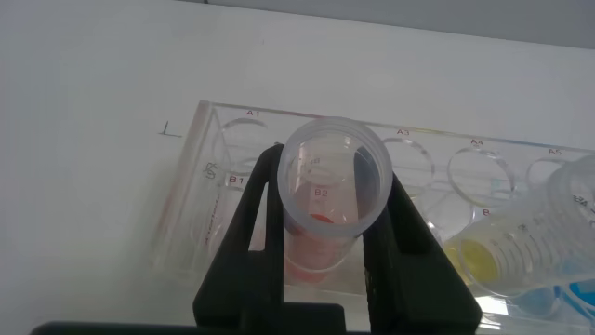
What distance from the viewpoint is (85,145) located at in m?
0.218

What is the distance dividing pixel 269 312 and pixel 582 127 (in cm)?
30.3

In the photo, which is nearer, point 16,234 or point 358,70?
point 16,234

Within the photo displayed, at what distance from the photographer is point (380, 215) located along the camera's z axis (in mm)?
88

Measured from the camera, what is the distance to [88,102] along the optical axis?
0.237 metres

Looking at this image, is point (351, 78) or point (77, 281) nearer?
point (77, 281)

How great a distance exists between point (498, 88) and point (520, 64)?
4.3cm

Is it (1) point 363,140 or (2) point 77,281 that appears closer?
(1) point 363,140

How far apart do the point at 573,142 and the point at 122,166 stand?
33.9cm

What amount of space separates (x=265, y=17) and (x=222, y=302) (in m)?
0.290

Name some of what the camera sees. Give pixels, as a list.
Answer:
- clear rack (201,209)

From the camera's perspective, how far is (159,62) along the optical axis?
260 millimetres

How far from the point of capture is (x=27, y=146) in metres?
0.216

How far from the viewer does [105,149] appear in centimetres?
21.7

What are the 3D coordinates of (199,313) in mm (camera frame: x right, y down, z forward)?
(-20, 30, 62)

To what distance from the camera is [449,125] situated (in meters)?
0.236

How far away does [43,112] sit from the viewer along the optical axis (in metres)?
0.231

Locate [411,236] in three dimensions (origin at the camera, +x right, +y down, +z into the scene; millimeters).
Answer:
(31, 18, 80)
